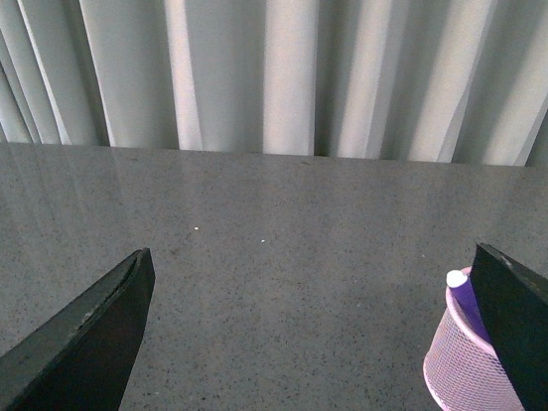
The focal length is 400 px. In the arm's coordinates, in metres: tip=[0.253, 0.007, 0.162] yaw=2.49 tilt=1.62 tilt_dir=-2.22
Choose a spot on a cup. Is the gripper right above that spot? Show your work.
Cup: pixel (463, 372)
Going straight down, the gripper lands: below the image
Offset right in the image: about 0.136 m
Offset up in the image: about 0.107 m
Image right, in the arm's axes = (cos(yaw), sin(yaw)) = (cos(2.49), sin(2.49)) = (-0.795, 0.606)
Image up, in the arm's axes = (-sin(yaw), cos(yaw)) = (-0.606, -0.795)
Move = offset right * image right + offset up * image up = 0.136 * (-0.795, 0.606) + 0.107 * (-0.606, -0.795) = (-0.173, -0.003) m
Goal = tip + move = (0.253, 0.007) + (-0.173, -0.003) = (0.080, 0.004) m
Distance to move = sqrt((-0.173)^2 + (-0.003)^2) = 0.173 m
Lined up (within 0.02 m)? 0.173 >= 0.02, so no
